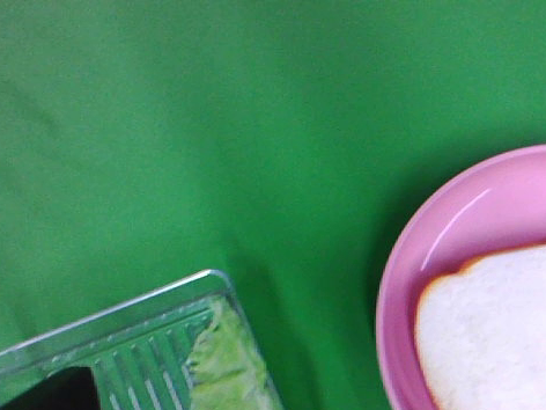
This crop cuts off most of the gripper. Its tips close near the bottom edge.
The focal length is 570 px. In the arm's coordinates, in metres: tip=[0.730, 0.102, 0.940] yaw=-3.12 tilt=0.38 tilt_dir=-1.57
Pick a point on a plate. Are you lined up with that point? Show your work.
Plate: at (513, 199)
Going straight down, the gripper lands at: (316, 314)
Offset right in the picture ~ 0.111 m
Offset up in the picture ~ 0.068 m
Picture right, in the arm's axes = (cos(yaw), sin(yaw)) = (cos(-3.12), sin(-3.12)) = (-1.000, -0.022)
Picture up, in the arm's axes = (-sin(yaw), cos(yaw)) = (0.022, -1.000)
Move = offset right * picture right + offset up * picture up = 0.111 * (-1.000, -0.022) + 0.068 * (0.022, -1.000) = (-0.110, -0.070) m
Goal = tip + move = (0.730, 0.102) + (-0.110, -0.070) = (0.620, 0.032) m
Distance to move = sqrt((-0.110)**2 + (-0.070)**2) = 0.130 m
Lined up (within 0.02 m)? 0.130 >= 0.02, so no
